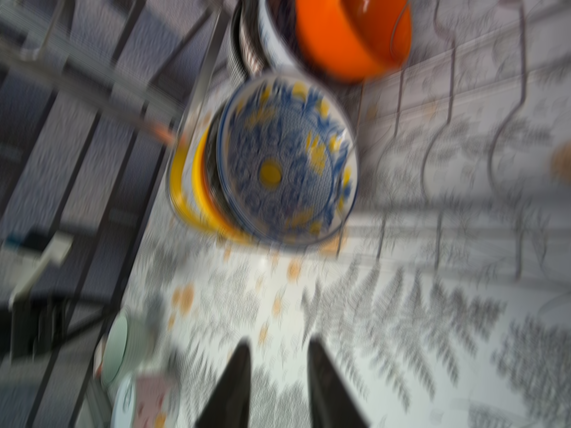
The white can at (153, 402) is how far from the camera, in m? 0.313
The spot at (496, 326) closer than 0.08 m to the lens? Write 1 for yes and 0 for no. 0
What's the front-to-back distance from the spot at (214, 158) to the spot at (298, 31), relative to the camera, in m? 0.028
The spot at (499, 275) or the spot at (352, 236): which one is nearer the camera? spot at (499, 275)
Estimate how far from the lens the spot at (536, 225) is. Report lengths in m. 0.155
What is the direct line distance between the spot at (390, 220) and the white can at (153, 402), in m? 0.368
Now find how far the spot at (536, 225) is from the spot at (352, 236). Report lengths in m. 0.122
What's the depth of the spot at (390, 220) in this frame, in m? 0.215
